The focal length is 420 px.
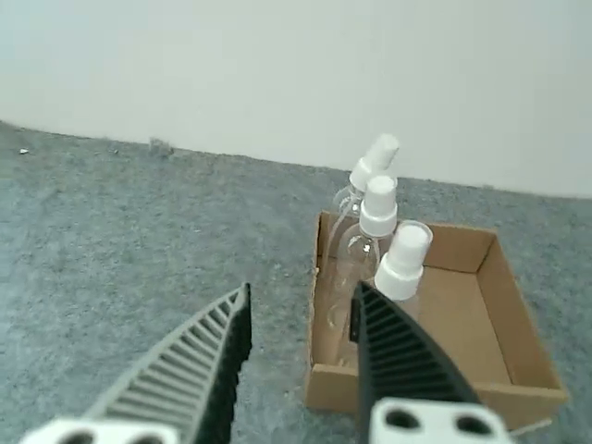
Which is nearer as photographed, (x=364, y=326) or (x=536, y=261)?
(x=364, y=326)

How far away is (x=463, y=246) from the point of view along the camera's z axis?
18.15 inches

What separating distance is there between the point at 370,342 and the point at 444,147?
21.66 inches

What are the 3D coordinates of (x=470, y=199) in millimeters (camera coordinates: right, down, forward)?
(242, -35, 574)

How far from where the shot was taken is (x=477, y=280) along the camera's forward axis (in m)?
0.473

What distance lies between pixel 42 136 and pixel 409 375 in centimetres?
65.4

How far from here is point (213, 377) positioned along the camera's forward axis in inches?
3.49

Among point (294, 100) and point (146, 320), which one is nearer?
point (146, 320)

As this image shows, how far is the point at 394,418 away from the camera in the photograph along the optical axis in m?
0.076

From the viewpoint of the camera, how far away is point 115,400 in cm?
8.2

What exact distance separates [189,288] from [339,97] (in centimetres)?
31.8

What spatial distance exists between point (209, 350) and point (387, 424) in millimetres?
43

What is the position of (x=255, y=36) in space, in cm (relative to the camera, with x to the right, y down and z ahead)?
(-4.8, -23.5, 52.3)

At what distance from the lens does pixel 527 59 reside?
0.503 meters

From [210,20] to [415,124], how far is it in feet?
0.985

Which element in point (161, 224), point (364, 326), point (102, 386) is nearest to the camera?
point (364, 326)

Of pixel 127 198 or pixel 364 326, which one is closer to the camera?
pixel 364 326

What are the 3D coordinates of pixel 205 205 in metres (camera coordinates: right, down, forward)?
(-0.112, -0.024, 0.528)

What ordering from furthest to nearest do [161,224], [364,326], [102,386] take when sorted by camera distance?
[161,224], [102,386], [364,326]

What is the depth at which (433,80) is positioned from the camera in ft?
1.756

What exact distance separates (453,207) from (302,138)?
0.759 feet

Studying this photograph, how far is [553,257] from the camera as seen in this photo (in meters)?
0.510

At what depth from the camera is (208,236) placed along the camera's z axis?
1.618ft
